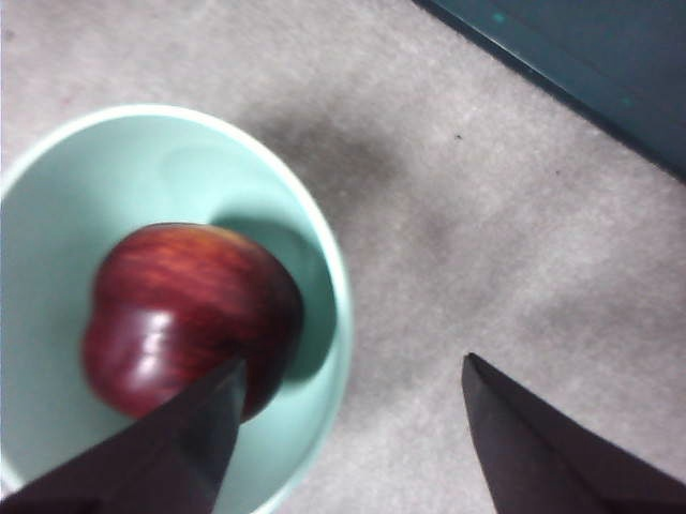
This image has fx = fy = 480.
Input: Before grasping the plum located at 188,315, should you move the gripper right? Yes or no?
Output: No
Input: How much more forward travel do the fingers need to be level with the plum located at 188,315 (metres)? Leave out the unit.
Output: 0.009
